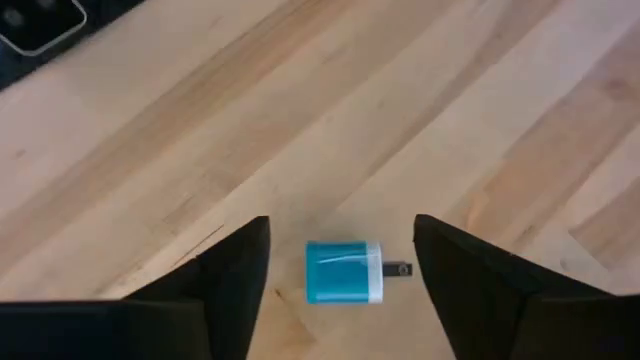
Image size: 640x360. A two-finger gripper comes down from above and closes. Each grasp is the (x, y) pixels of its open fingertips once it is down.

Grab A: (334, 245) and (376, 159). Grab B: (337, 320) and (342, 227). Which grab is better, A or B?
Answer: B

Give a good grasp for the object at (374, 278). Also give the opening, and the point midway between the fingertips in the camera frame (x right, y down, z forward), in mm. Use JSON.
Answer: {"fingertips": [[338, 223], [342, 323]], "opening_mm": 50, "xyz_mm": [12, 49, 169]}

